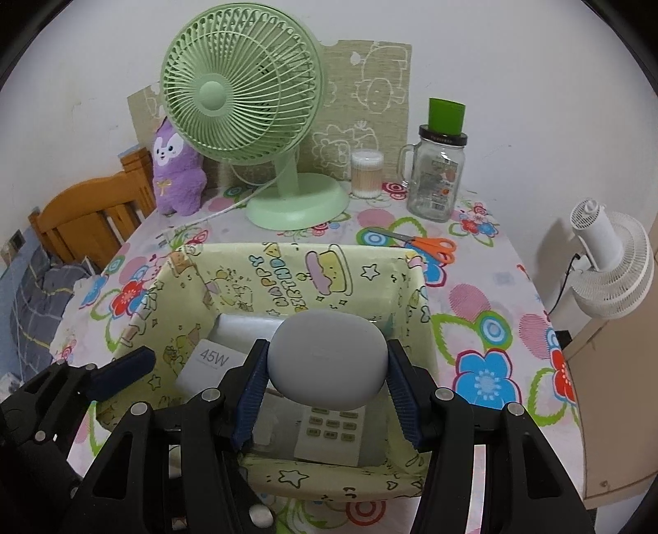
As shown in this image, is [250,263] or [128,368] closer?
[128,368]

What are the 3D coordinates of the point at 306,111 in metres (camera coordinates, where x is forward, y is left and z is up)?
(0.221, 0.022, 0.178)

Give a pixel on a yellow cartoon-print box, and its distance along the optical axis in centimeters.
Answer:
(230, 279), 20.4 centimeters

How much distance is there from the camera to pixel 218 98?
192 mm

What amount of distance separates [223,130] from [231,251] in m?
0.16

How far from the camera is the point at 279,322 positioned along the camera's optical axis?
23.6cm

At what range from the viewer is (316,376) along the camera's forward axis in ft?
0.33

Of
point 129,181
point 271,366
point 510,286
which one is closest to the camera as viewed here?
point 271,366

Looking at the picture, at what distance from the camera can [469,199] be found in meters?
0.41

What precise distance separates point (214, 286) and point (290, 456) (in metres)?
0.16

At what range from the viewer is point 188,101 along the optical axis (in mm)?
200

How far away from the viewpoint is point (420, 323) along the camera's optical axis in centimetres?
13.4

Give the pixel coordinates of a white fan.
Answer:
[612, 271]

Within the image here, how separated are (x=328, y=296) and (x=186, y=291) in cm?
12.3

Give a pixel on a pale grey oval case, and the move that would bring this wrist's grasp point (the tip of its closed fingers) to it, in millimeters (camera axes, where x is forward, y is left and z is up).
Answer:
[329, 361], offset (-26, 0, 3)

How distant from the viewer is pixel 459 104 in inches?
9.71

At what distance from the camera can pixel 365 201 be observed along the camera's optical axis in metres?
0.41

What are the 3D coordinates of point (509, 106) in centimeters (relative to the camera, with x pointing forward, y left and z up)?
(30.3, -35.2, 33.9)

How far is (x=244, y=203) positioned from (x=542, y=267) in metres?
0.83

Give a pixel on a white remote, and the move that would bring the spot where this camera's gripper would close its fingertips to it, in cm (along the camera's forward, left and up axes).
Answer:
(333, 431), offset (2.2, -0.3, -6.6)

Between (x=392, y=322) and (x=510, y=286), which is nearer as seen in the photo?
(x=392, y=322)
